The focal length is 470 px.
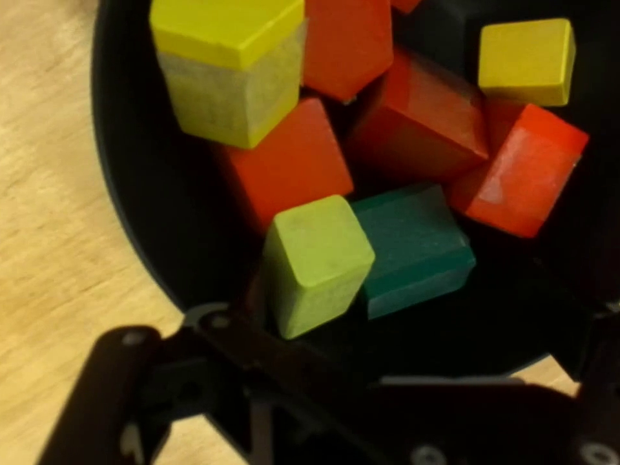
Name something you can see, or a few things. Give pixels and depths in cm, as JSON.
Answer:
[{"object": "pale yellow-green block", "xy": [324, 248], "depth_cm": 14.6}, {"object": "dark green block", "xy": [414, 241], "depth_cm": 16.9}, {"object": "smaller yellow block", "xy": [524, 61], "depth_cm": 15.9}, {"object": "large yellow block", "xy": [227, 32], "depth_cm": 11.1}]

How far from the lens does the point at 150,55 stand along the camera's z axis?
13.7 centimetres

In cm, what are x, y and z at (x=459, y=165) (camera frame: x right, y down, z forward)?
(5.2, -2.3, 16.5)

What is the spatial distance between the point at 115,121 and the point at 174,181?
32 millimetres

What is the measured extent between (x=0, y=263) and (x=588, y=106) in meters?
0.24

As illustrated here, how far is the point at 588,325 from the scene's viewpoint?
0.12 metres

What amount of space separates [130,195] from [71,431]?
0.211ft

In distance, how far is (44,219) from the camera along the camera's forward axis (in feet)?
0.64

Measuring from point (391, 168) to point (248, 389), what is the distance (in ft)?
0.36

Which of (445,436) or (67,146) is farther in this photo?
(67,146)

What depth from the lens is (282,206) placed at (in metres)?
0.16

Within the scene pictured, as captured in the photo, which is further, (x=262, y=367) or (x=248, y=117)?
(x=248, y=117)

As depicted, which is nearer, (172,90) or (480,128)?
(172,90)

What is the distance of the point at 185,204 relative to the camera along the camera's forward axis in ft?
0.50

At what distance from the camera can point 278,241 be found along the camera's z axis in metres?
0.15

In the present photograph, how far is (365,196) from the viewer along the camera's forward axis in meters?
0.19

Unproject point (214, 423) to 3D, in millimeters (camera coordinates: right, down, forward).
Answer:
(-23, 45, 113)

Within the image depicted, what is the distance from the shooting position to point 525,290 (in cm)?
15.7
